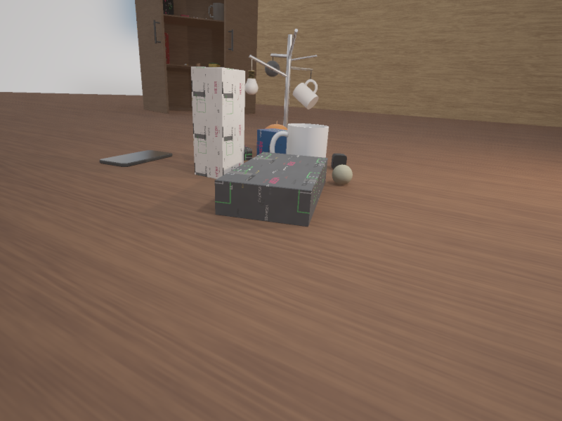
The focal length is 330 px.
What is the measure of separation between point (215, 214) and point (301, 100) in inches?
39.95

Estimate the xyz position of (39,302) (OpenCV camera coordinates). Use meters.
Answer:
(-0.191, 0.073, 0.262)

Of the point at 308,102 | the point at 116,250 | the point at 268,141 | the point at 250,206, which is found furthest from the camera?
the point at 308,102

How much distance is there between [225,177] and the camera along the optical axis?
46.0 centimetres

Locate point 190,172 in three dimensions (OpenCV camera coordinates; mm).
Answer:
(-188, -80, 691)

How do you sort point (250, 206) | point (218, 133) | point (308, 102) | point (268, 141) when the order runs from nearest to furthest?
point (250, 206) < point (218, 133) < point (268, 141) < point (308, 102)

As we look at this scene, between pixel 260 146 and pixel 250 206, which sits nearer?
pixel 250 206

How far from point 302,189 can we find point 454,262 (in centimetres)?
19.4

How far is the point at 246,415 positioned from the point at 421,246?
0.297 metres

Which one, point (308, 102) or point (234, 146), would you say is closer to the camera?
point (234, 146)

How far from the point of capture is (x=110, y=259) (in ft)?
1.085

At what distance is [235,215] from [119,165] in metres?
0.384

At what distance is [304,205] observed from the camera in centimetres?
43.1

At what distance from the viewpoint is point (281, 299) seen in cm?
28.2

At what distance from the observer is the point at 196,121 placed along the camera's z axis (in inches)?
24.94

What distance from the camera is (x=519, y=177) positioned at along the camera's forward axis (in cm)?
82.1

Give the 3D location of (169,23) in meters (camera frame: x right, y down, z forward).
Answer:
(-0.840, -1.412, 2.501)

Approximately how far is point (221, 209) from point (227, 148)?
8.38 inches

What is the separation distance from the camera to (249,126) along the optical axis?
5.362 ft

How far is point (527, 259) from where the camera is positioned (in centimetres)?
38.1

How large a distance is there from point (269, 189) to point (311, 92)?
101.6 cm

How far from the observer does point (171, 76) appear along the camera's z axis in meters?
2.636
